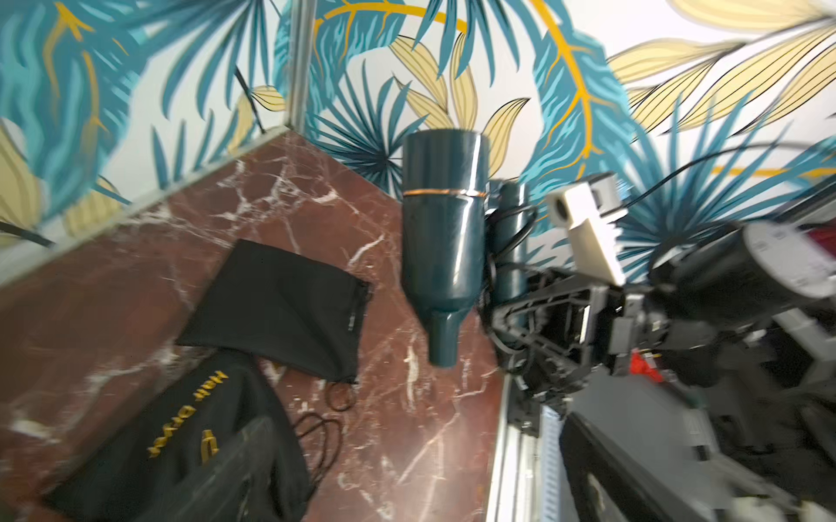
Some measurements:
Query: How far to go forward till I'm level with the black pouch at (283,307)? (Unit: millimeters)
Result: approximately 325 millimeters
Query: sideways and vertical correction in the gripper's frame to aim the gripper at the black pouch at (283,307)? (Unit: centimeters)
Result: 21.5 centimeters to the left, 18.8 centimeters down
